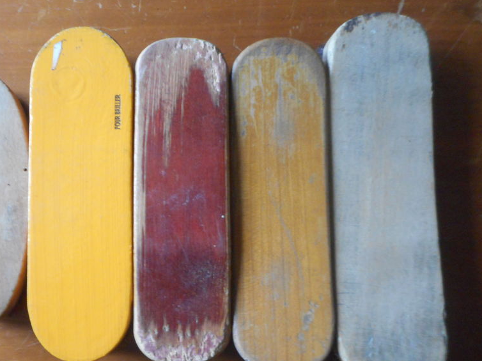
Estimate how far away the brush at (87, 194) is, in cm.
25.8
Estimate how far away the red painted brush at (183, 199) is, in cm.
26.0
